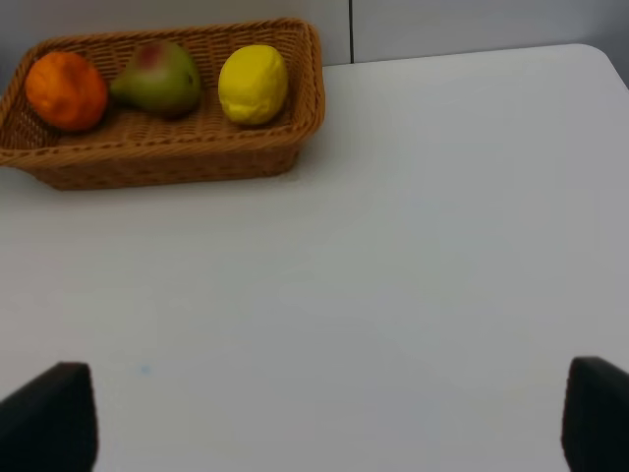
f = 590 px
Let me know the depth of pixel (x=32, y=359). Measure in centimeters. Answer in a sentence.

Along the camera's viewing axis, pixel (x=32, y=359) is 44.0 centimeters out.

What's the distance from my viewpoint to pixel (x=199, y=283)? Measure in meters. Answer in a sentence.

Looking through the camera, pixel (x=199, y=283) is about 0.475 meters away.

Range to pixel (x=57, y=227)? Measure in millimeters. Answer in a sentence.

Seen from the camera, pixel (x=57, y=227) lies at a depth of 531 millimeters.

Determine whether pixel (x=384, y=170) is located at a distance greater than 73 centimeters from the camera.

no

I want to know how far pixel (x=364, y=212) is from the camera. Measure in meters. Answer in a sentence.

The camera is separated from pixel (x=364, y=212) by 0.514 meters.

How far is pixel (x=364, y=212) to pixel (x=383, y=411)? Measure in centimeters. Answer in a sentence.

Measured point to point, pixel (x=364, y=212) and pixel (x=383, y=411) are 18.4 centimeters apart.

